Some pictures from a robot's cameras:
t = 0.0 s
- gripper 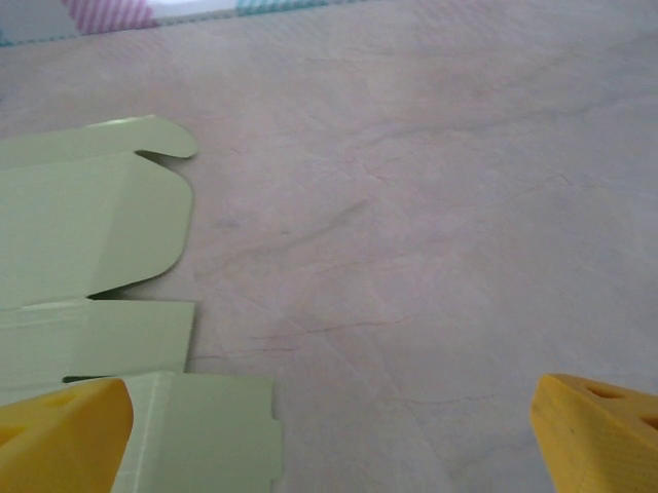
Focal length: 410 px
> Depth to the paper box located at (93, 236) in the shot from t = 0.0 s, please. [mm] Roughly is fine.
226
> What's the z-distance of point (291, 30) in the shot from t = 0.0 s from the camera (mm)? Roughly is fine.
344
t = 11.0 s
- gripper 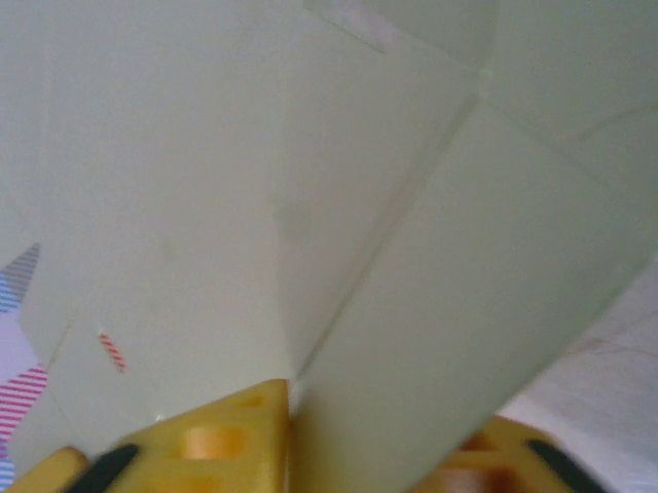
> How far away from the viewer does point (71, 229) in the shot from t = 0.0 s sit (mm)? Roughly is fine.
232
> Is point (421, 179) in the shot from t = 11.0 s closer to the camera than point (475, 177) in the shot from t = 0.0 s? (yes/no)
yes
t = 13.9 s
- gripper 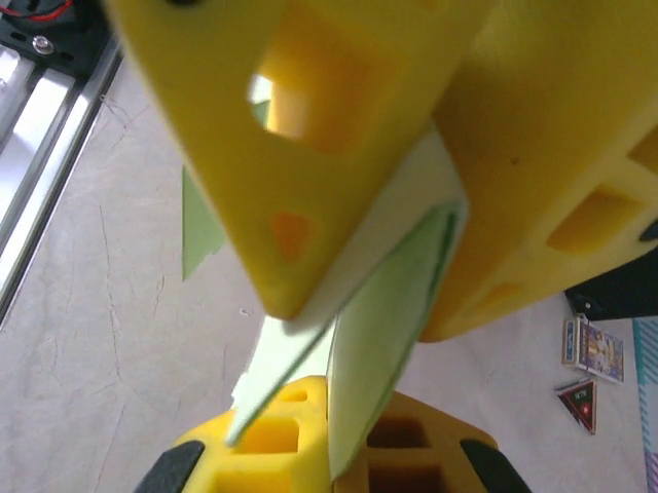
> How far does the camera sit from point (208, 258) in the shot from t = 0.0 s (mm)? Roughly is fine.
206
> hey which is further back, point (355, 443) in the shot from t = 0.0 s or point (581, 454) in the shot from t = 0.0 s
point (355, 443) in the shot from t = 0.0 s
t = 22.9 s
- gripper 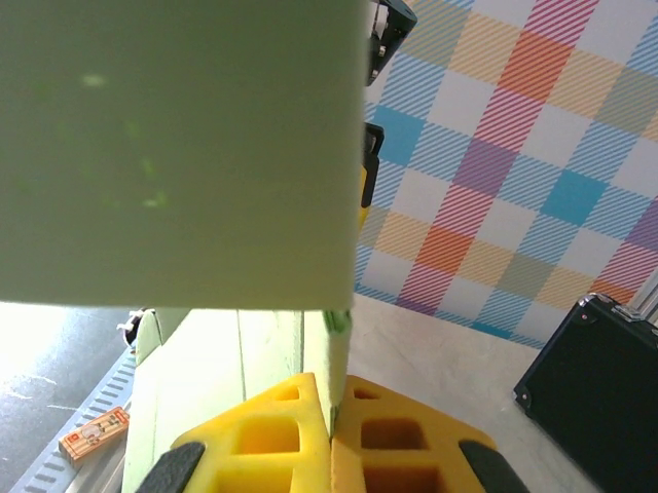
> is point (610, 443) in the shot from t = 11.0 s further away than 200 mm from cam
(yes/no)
no
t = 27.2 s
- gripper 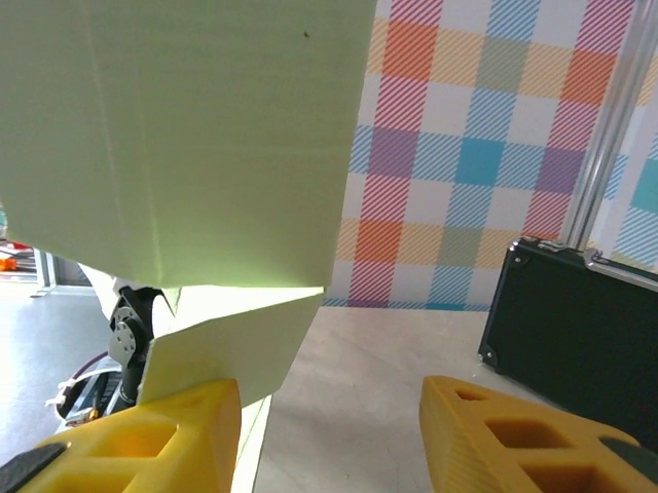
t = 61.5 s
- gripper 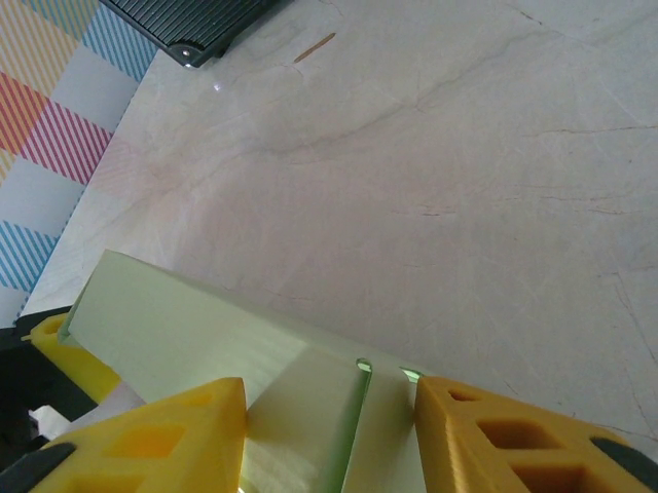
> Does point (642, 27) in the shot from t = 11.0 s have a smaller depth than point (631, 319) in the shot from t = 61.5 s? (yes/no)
yes
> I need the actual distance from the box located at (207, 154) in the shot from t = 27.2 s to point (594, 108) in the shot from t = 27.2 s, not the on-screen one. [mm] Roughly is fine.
914
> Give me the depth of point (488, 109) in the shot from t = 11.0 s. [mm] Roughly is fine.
62
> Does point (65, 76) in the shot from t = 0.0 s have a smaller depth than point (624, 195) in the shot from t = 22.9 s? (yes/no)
yes
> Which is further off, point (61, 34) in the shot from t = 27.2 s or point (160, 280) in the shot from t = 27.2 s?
point (160, 280) in the shot from t = 27.2 s
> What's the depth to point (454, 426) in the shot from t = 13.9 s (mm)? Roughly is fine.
67
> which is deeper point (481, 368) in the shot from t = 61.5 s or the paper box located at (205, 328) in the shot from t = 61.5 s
point (481, 368) in the shot from t = 61.5 s
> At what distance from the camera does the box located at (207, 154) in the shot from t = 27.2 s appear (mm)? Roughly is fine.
74
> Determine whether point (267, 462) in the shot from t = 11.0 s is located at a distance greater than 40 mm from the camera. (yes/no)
yes
